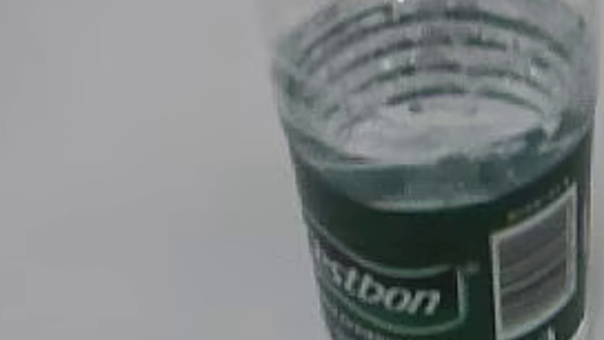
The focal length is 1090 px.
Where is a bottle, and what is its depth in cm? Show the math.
Location: (476, 310)
Opposite edges: (276, 92), (596, 92)
Size in pixels = 596 - 276 = 320 px
Real size: about 5.7 cm
Distance = focal length * real size / size in pixels = 1090 * 5.7 / 320 = 19.4 cm
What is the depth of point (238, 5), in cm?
38.9
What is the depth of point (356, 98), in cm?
17.8
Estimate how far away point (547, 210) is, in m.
0.20
